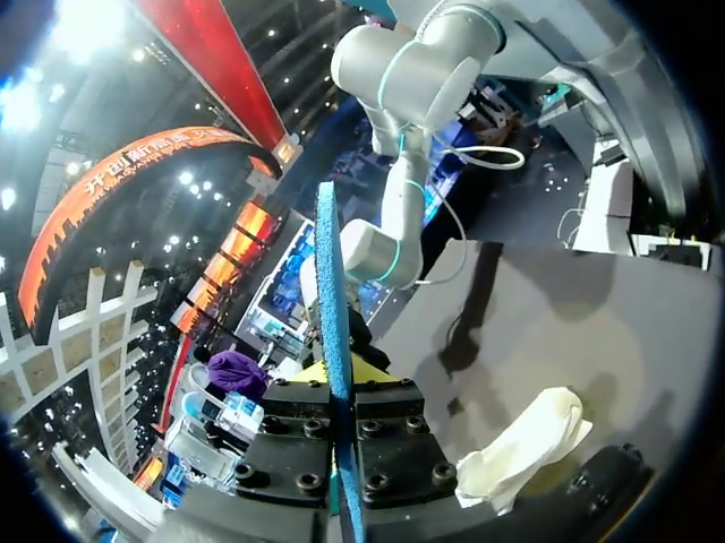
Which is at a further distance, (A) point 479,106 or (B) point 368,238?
(A) point 479,106

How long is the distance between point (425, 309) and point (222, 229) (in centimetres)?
637.7

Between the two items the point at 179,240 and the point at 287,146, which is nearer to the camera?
the point at 179,240

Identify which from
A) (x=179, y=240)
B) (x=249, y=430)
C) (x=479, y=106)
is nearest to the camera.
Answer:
(x=479, y=106)

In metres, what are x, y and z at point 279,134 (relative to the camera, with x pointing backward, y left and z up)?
(-5.549, 1.981, 3.667)

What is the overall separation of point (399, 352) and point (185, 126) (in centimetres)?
528.1

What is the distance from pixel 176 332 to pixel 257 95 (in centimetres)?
651.3

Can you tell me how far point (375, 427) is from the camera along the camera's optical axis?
7.0 cm

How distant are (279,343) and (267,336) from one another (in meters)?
0.354

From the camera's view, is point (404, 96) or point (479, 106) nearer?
point (404, 96)

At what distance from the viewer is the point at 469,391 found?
0.412m

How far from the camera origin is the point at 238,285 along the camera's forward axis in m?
5.781

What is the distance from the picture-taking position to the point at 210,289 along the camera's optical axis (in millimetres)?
5615

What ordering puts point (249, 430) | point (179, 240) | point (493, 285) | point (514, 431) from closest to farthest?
point (514, 431), point (493, 285), point (249, 430), point (179, 240)

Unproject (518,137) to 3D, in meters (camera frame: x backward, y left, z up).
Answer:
(-2.225, -2.170, 1.730)

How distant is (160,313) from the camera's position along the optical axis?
5161 millimetres

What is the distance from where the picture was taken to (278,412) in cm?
7.5

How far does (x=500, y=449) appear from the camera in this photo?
0.649 ft

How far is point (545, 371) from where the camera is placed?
27.6 cm

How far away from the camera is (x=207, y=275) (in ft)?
18.459

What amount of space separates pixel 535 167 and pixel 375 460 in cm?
264.3

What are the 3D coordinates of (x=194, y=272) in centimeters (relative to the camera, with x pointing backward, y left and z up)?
(-556.3, 433.1, -7.6)

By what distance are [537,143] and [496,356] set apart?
2.697m
